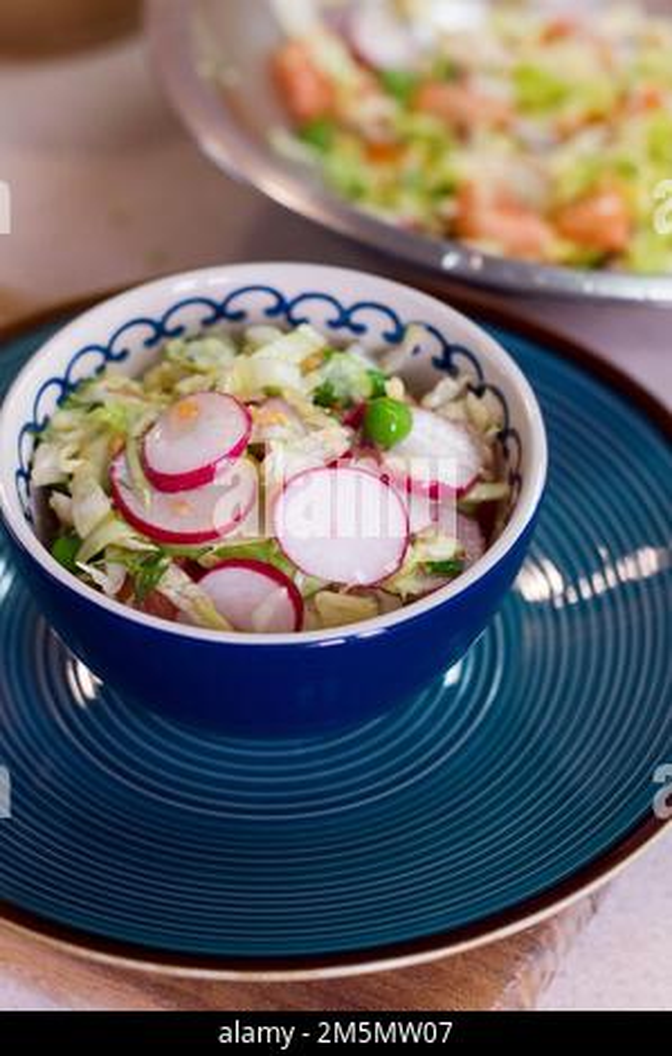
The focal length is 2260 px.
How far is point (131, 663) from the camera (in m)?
0.47
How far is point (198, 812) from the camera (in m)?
0.49
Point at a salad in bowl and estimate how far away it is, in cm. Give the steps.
Position in the image: (270, 481)
Edges: (32, 481), (504, 477)
Span in pixels = sqrt((504 - 32)**2 + (481 - 477)**2) = 472 px
Actual span ~ 10.5 cm
Distance from the camera = focal length * actual span / span in pixels = 2260 * 10.5 / 472 = 50.3 cm
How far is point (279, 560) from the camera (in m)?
0.49
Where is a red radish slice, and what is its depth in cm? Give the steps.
Position in the image: (187, 506)
Edges: (117, 506), (255, 502)
Span in pixels = sqrt((255 - 117)**2 + (506 - 502)**2) = 138 px
Actual span ~ 3.0 cm
Distance from the camera = focal length * actual span / span in pixels = 2260 * 3.0 / 138 = 49.1 cm
